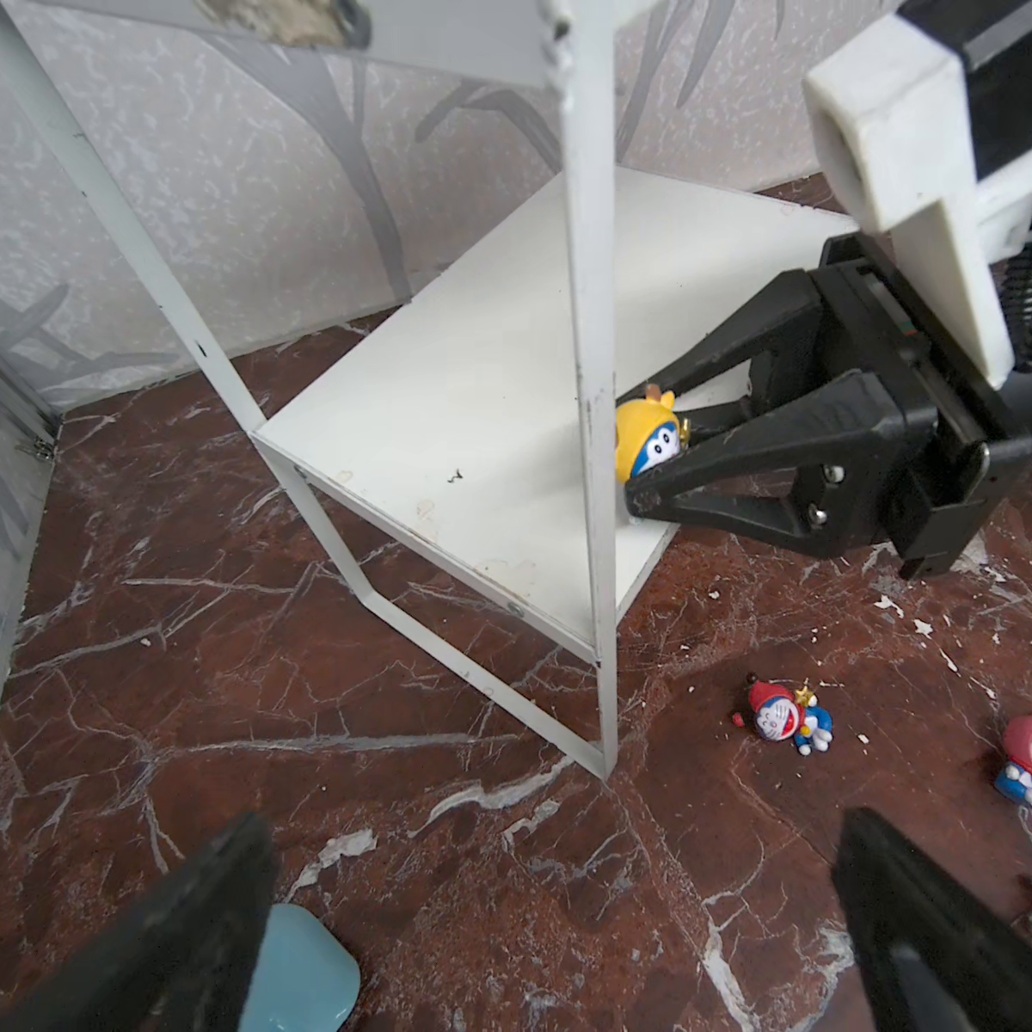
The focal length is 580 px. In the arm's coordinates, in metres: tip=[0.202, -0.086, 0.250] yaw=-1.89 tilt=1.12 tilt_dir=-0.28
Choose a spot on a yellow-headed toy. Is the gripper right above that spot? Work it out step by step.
Yellow-headed toy: pixel (645, 439)
Spot straight below the gripper: (592, 944)
Offset right in the image ≈ 0.030 m
Offset up in the image ≈ 0.119 m
Image right, in the arm's axes = (cos(yaw), sin(yaw)) = (cos(-1.89), sin(-1.89)) = (-0.314, -0.949)
Image up, in the arm's axes = (-sin(yaw), cos(yaw)) = (0.949, -0.314)
Move = offset right * image right + offset up * image up = 0.030 * (-0.314, -0.949) + 0.119 * (0.949, -0.314) = (0.104, -0.066) m
New position = tip + move = (0.202, -0.086) + (0.104, -0.066) = (0.306, -0.152) m
Length of the move = sqrt(0.104^2 + (-0.066)^2) = 0.123 m
Lined up (within 0.02 m)? 0.123 >= 0.02, so no
